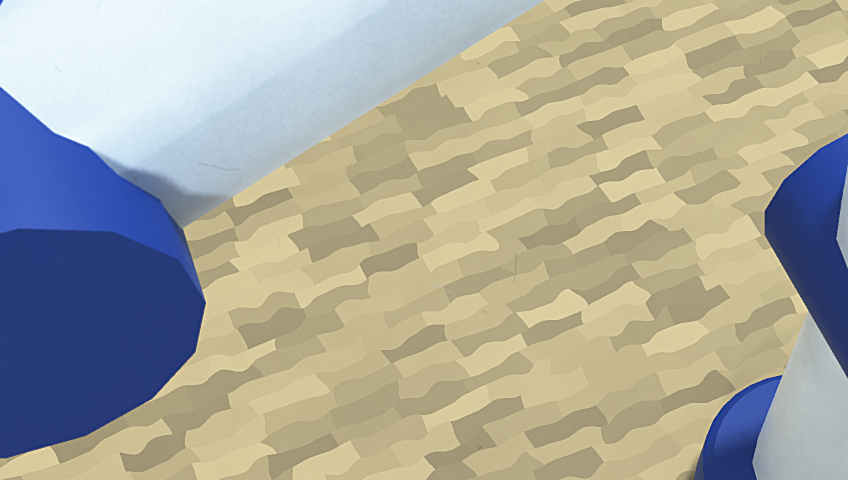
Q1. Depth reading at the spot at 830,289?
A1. 53 cm

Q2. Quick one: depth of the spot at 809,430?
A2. 60 cm

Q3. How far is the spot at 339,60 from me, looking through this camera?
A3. 29 cm

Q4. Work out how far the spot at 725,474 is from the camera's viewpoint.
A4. 66 cm

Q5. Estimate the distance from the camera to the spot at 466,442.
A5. 71 cm

